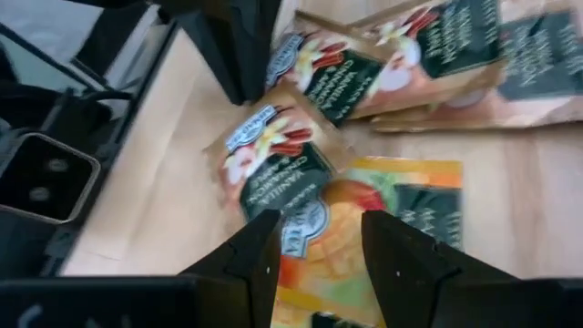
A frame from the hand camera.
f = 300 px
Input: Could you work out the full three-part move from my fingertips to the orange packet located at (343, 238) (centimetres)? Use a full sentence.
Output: The hand-frame displacement from the fingertips to the orange packet located at (343, 238) is 0.8 cm to the right, 0.9 cm down and 0.0 cm back.
